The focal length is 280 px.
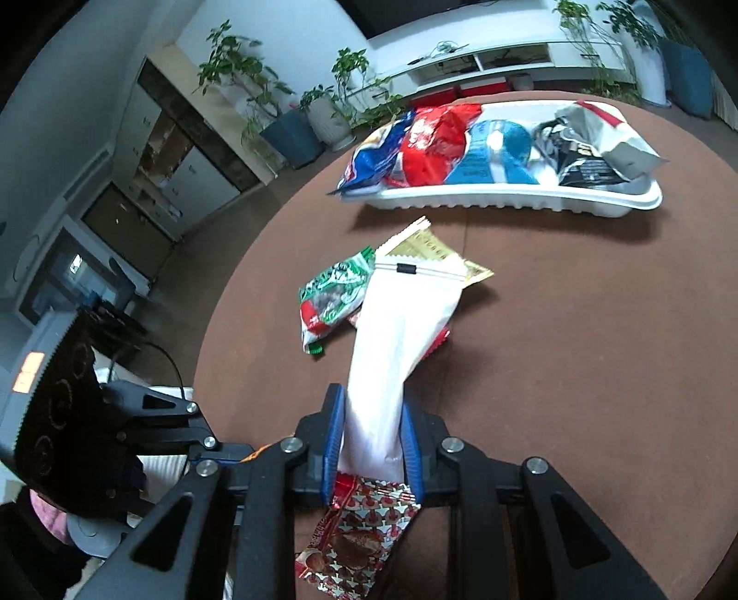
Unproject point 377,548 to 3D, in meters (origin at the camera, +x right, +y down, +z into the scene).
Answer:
(0.003, 0.106, 0.098)

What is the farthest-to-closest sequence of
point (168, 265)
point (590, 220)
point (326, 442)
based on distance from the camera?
point (168, 265), point (590, 220), point (326, 442)

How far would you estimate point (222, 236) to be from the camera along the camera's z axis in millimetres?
2351

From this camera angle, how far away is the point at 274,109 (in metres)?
1.760

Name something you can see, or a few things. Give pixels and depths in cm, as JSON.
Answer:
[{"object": "white tray", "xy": [508, 203], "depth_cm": 17.7}, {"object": "white packet", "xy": [397, 342], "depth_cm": 11.5}]

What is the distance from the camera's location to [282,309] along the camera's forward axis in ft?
0.873

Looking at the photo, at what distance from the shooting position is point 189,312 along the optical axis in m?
1.892

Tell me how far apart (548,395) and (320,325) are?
0.146 m

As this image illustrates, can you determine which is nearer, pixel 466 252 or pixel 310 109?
pixel 466 252

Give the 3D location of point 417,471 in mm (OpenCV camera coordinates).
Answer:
(13, 43, 71)

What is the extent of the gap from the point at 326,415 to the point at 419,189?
182 mm

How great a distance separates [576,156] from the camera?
0.128 meters

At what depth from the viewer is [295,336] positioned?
233 mm

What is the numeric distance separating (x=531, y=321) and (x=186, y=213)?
4425 mm

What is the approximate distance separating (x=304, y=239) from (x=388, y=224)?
11.6cm

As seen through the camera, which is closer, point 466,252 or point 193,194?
point 466,252

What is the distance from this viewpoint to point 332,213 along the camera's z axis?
1.031ft

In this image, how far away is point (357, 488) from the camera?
11.4 cm
